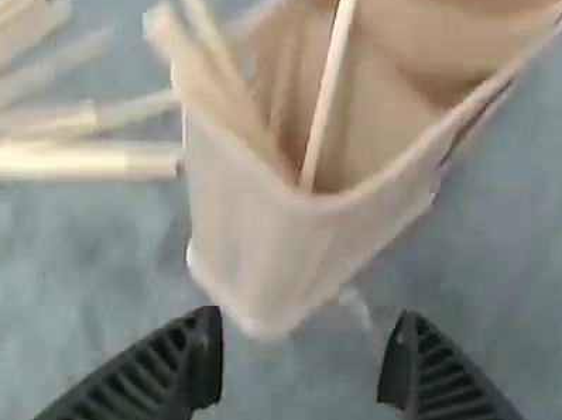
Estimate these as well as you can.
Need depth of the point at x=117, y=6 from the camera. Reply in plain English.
The z-distance from the camera to the point at x=117, y=6 is 397 mm.

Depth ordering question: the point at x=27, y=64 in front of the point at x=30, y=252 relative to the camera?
no

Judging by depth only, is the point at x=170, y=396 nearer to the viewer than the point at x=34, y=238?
yes

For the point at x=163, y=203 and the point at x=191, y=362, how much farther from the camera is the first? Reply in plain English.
With the point at x=191, y=362 set to zero depth, the point at x=163, y=203 sits at 225 mm.

